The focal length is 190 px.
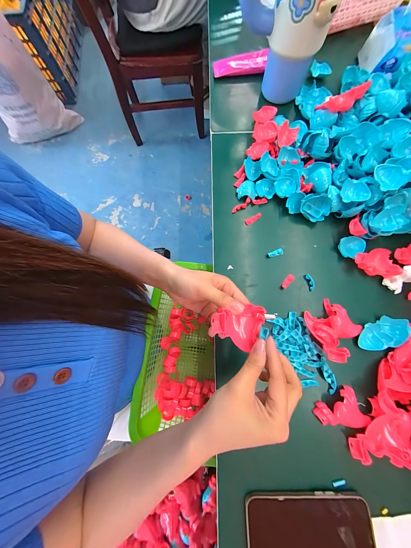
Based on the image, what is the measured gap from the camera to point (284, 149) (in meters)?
0.38

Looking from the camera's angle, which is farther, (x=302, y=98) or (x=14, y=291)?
(x=302, y=98)

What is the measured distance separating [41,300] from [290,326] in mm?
318

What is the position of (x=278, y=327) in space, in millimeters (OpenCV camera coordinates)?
(118, 86, 314)

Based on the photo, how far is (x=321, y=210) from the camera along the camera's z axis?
0.34 meters

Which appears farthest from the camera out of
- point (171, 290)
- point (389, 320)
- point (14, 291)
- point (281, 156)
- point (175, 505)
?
point (175, 505)

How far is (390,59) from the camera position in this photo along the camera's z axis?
391 millimetres

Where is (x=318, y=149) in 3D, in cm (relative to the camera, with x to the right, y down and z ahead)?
(20.6, -22.7, 35.6)

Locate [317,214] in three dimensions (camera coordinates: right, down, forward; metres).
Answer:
(0.199, -0.105, 0.345)

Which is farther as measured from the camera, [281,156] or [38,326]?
[281,156]

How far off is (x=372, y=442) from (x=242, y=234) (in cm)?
36.1

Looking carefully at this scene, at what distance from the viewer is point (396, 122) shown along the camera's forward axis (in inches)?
12.66

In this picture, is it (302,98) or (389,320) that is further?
(302,98)

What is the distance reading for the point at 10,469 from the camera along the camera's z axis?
134mm

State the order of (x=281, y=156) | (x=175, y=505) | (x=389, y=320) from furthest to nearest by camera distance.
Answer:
(x=175, y=505), (x=281, y=156), (x=389, y=320)

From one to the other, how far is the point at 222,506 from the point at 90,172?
5.380ft

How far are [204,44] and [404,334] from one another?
1588 mm

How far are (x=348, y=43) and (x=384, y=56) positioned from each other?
168 mm

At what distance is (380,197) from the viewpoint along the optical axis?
0.32 metres

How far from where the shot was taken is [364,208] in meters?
0.34

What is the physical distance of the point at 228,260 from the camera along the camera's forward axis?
13.67 inches

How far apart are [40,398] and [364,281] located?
45.2 centimetres

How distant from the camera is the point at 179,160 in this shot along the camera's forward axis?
1328mm
